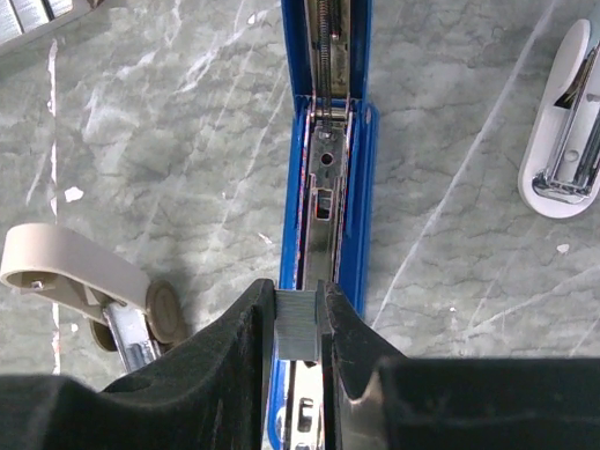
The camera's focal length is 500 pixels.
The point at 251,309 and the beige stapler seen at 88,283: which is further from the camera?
The more distant is the beige stapler seen at 88,283.
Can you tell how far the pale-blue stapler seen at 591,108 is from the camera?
16.7 centimeters from the camera.
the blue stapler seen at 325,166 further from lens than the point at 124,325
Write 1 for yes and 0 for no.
0
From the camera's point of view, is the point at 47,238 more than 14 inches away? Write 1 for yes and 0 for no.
0
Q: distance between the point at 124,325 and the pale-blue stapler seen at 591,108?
About 19.0 centimeters, straight-line.
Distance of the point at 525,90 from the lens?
Maybe 18.4 centimeters.
